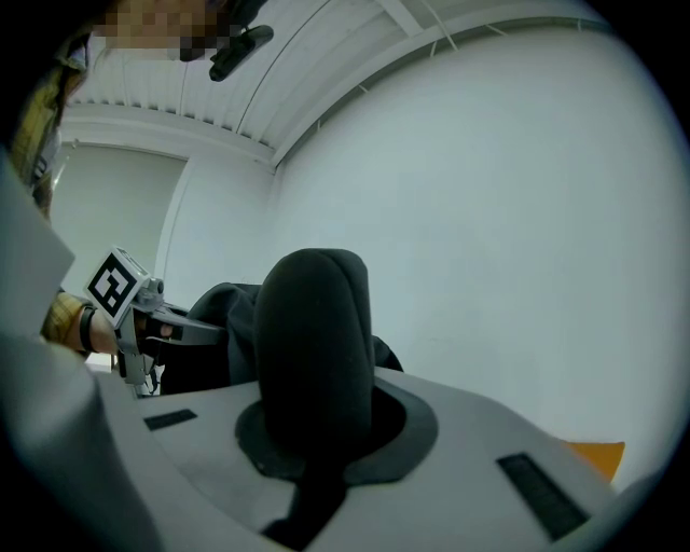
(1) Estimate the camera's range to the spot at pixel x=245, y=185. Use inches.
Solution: 59.1 inches
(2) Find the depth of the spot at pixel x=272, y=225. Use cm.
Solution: 158.4 centimetres
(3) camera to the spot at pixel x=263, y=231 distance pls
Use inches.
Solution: 65.0 inches
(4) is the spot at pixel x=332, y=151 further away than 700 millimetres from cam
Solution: yes
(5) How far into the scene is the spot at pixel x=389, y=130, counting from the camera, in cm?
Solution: 68.5 centimetres
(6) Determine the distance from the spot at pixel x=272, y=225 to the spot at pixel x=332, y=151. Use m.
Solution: 0.957 metres
